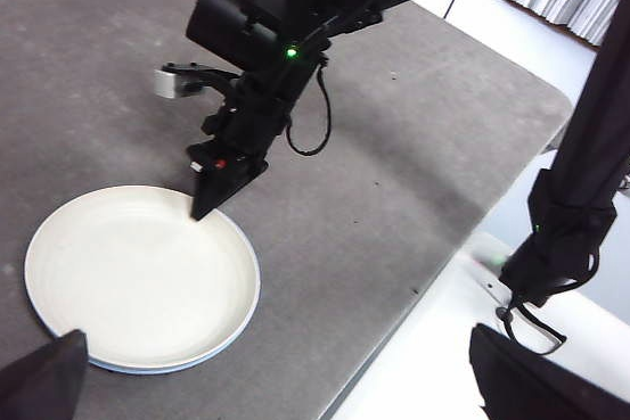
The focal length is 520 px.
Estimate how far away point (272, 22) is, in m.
0.430
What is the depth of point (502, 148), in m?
0.799
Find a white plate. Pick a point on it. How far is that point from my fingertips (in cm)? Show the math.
Where the fingertips would meet: at (285, 340), depth ≈ 12.3 cm
White plate: at (160, 285), depth ≈ 49.4 cm
Forward = object depth - fingertip depth = 49.4 - 12.3 = 37.1 cm
Right of the fingertips ≈ -11.6 cm
Down from the fingertips ≈ 3.6 cm
Straight-line distance = √(forward² + right² + down²) = √(37.1² + (-11.6)² + 3.6²) = 39.0 cm
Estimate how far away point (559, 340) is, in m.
0.561
